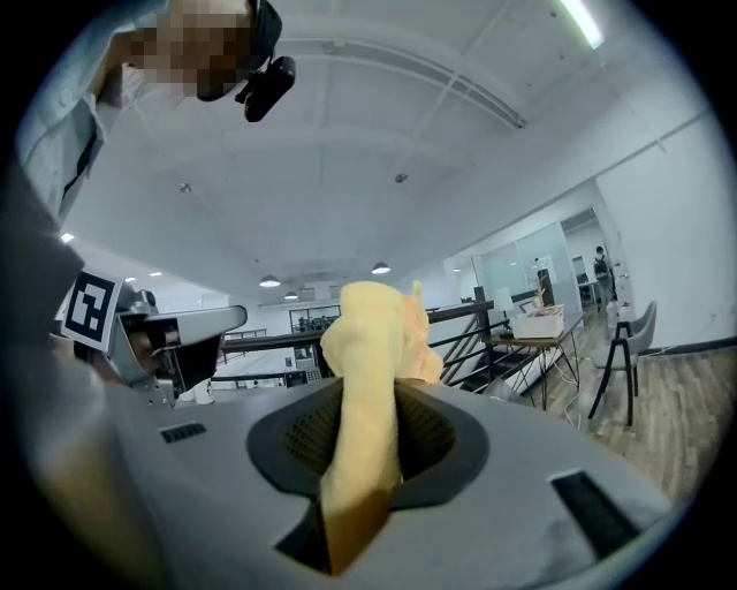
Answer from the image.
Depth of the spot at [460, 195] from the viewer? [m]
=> 2.975 metres
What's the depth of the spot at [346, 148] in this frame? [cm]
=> 223.3 centimetres
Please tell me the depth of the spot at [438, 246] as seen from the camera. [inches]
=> 154.3 inches
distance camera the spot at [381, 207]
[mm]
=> 3897 millimetres
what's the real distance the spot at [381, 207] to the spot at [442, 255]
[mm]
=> 1824 millimetres
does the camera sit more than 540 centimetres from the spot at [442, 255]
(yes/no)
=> no
